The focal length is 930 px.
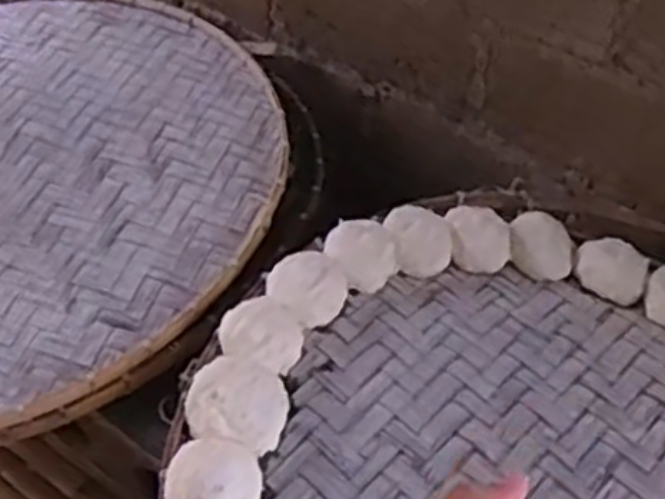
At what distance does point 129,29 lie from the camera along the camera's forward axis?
127.0 cm

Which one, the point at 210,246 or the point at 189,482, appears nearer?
the point at 189,482

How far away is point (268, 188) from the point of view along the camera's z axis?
1.060 m

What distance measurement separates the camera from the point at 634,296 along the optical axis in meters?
1.050

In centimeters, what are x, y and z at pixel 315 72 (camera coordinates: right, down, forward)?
(-2.3, -23.7, 123.5)

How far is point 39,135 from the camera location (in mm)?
1114

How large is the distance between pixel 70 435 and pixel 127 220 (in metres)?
0.257

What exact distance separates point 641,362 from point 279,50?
2.010 feet

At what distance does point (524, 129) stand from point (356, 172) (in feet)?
0.844

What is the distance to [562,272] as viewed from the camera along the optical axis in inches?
41.98

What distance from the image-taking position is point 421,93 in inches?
47.44

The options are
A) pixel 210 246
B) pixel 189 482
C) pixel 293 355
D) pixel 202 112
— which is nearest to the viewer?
pixel 189 482

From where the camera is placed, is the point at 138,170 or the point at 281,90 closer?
the point at 138,170

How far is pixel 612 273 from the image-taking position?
1064 mm

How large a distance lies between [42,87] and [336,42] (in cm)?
37.7

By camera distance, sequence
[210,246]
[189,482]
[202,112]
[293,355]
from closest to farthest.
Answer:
1. [189,482]
2. [293,355]
3. [210,246]
4. [202,112]

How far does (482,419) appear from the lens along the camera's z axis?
90.7cm

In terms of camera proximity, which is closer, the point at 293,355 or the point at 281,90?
the point at 293,355

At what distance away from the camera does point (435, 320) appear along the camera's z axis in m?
0.990

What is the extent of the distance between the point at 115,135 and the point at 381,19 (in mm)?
355

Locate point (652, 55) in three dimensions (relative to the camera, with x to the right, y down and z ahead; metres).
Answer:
(0.334, -0.203, 0.952)

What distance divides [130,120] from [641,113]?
60.0cm

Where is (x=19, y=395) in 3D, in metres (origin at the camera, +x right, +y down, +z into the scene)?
(-0.295, 0.137, 0.890)
